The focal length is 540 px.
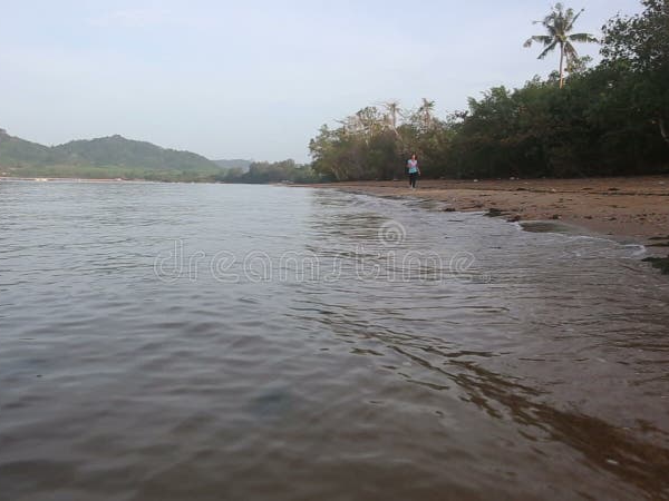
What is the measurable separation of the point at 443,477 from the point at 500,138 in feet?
116

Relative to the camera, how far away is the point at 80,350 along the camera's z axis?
3724 millimetres

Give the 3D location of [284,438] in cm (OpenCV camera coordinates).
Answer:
(-23, 86, 245)

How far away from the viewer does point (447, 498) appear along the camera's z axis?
2006 millimetres

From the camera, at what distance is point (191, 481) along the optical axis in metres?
2.09

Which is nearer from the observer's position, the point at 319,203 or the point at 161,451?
the point at 161,451

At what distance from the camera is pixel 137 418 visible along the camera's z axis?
267cm

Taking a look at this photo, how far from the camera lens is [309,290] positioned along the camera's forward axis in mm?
5761

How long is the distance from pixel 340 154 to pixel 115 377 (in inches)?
2497

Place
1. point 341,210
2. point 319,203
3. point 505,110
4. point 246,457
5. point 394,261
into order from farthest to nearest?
point 505,110
point 319,203
point 341,210
point 394,261
point 246,457

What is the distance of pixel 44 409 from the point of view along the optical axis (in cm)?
276

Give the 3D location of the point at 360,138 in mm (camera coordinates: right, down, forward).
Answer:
(3028, -12984, 62460)

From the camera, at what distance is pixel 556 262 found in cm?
706

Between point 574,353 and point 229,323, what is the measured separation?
259 centimetres

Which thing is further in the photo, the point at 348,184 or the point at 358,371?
the point at 348,184

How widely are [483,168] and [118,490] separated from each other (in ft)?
130

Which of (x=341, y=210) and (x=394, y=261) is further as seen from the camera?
(x=341, y=210)

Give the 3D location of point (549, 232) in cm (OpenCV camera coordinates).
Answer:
(404, -35, 1024)

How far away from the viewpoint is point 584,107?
30.1 m

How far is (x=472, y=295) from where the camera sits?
5369 mm

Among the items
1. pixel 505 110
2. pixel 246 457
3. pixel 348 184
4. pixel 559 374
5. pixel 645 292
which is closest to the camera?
pixel 246 457

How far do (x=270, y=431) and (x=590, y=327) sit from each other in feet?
9.08

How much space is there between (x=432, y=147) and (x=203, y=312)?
45526mm
